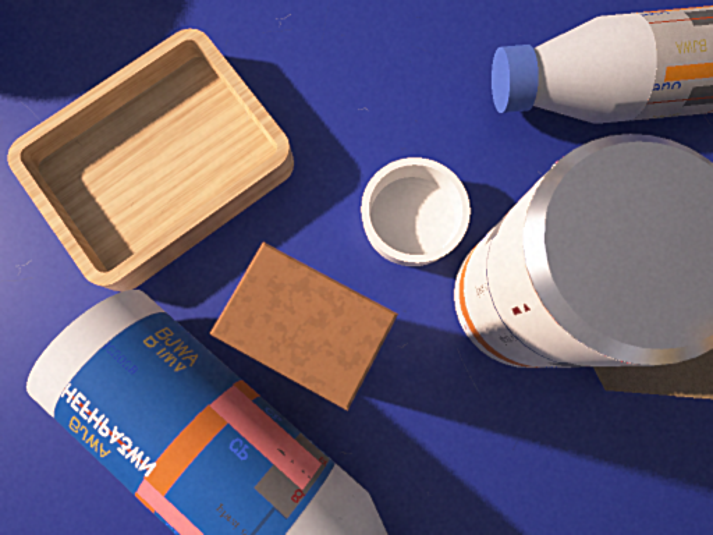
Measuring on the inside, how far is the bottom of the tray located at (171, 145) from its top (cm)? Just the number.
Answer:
1.5
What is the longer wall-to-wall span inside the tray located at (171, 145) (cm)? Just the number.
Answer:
10.1
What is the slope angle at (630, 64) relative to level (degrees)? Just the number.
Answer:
24
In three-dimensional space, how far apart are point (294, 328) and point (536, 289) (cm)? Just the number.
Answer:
6.7
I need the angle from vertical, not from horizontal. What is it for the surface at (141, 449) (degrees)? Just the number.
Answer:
75
